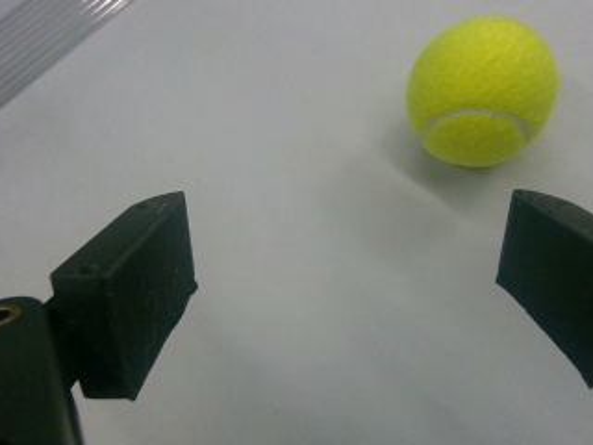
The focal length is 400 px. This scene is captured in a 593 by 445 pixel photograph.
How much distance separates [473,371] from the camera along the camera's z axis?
170 millimetres

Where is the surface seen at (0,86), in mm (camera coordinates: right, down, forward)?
(-231, -107, 327)

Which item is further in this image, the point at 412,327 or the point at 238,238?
the point at 238,238

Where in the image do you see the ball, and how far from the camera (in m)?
(484, 89), 0.157 m

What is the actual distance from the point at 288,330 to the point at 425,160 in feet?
0.379

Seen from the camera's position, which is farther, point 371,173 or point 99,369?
point 371,173

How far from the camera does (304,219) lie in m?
0.219

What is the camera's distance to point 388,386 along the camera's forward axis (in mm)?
176

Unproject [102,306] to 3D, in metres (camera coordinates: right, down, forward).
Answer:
(-0.032, 0.014, 0.068)

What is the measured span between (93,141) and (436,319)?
24.6 centimetres

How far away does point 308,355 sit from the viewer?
0.190m

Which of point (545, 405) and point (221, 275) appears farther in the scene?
point (221, 275)

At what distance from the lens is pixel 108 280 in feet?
0.221

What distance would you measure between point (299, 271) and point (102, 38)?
10.20 inches

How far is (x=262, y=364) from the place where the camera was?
0.634 ft

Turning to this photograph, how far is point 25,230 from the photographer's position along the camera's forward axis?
0.263m

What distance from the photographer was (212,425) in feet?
0.614

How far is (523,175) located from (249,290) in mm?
153
